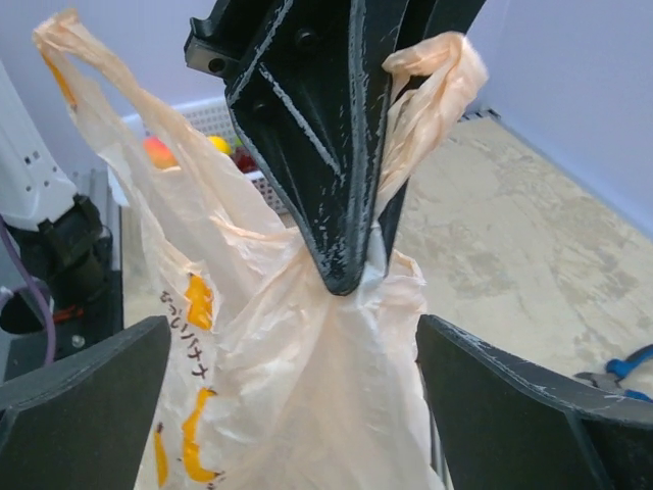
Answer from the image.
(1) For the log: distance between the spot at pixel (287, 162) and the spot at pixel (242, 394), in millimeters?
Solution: 84 mm
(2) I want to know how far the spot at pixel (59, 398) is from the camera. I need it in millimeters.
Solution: 75 mm
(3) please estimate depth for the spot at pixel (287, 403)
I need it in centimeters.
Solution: 15.3 cm
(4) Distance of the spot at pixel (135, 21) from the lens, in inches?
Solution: 25.1 in
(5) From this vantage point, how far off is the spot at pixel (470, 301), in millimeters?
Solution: 553 mm
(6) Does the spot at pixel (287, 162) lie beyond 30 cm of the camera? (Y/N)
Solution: N
